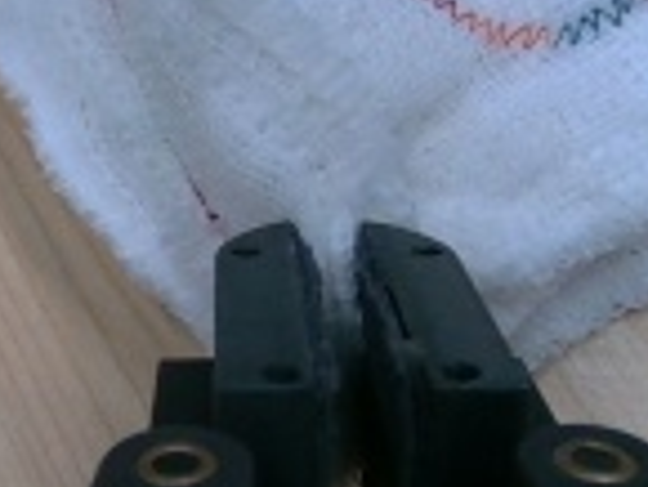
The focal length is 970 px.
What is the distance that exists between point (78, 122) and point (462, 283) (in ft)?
0.17

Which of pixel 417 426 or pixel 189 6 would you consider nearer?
pixel 417 426

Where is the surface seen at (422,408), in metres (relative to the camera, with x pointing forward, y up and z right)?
(0.073, -0.012, 0.007)

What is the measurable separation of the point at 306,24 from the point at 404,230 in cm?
2.2

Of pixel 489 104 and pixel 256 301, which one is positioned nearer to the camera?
pixel 256 301

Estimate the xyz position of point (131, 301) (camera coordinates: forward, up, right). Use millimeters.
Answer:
(118, -7, -24)

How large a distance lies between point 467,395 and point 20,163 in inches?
3.20

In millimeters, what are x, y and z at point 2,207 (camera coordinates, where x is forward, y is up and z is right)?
(128, 5, -44)

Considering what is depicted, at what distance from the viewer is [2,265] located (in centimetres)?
12.5

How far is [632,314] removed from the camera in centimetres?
13.0

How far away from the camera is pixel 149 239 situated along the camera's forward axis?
0.10 m

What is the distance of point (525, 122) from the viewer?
0.347 ft

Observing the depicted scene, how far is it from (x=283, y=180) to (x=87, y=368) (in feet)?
0.13

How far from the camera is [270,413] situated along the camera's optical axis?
0.07 meters

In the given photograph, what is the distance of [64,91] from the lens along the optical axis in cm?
11.2

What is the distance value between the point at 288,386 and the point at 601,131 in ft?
0.21

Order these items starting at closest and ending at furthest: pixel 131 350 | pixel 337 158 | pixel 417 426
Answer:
pixel 417 426, pixel 337 158, pixel 131 350

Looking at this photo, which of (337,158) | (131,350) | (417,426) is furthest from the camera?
(131,350)

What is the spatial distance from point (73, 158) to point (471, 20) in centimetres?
5.0

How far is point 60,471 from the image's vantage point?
4.52 inches

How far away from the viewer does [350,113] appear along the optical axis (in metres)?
0.10

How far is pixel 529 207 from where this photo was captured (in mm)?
102

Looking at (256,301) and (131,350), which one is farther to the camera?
(131,350)
